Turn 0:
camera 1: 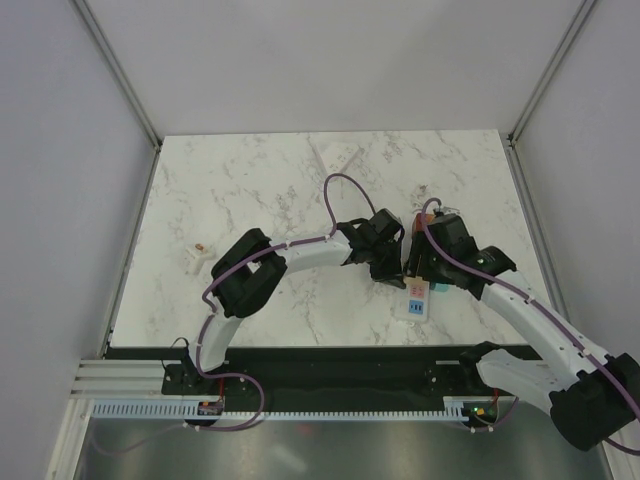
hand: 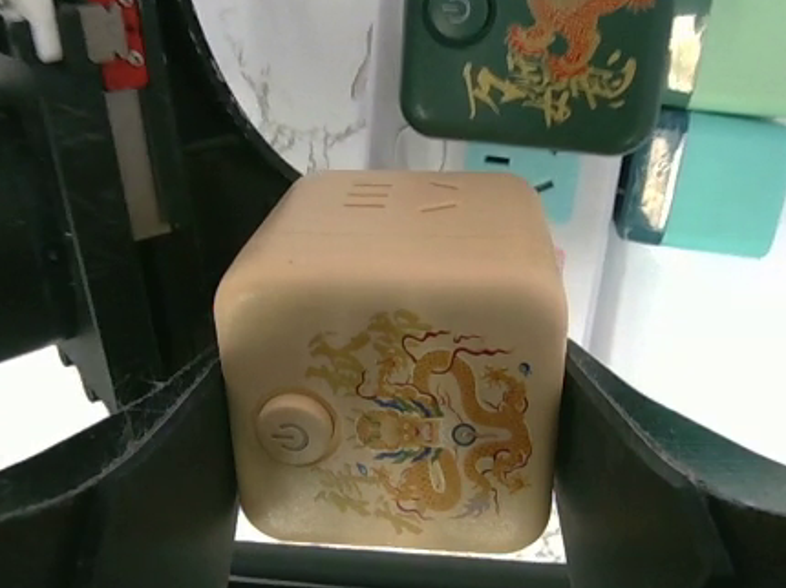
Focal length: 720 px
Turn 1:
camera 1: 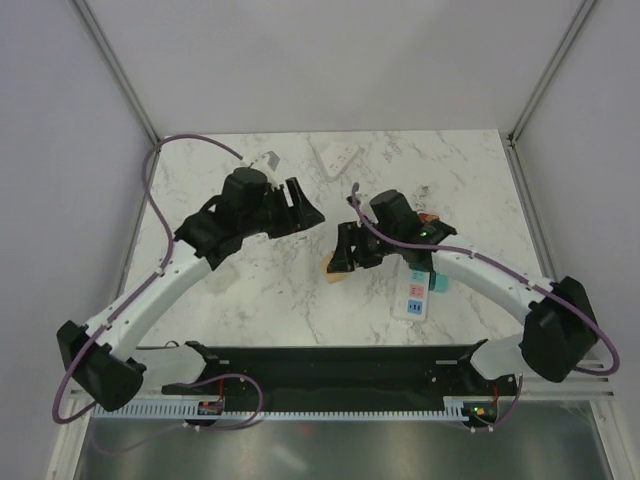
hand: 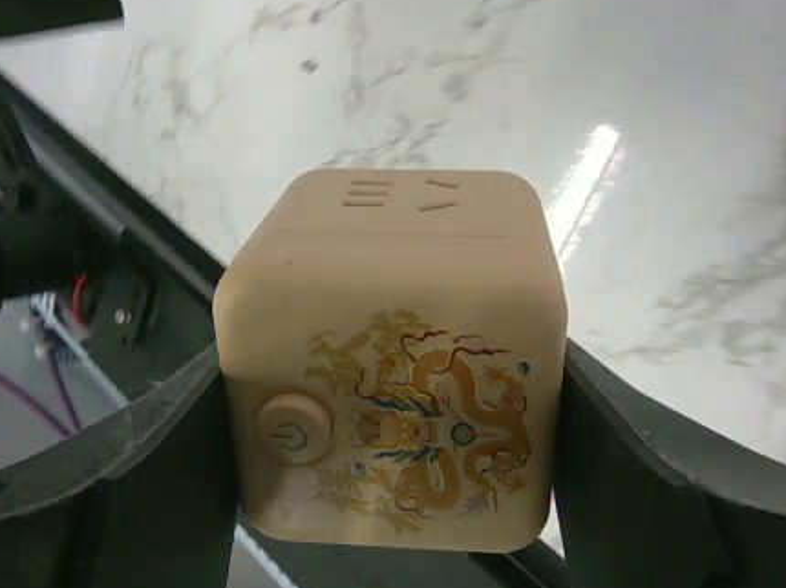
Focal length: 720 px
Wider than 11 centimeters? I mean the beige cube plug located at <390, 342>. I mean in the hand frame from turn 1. No.
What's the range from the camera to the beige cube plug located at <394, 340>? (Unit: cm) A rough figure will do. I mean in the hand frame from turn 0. 11 centimeters.
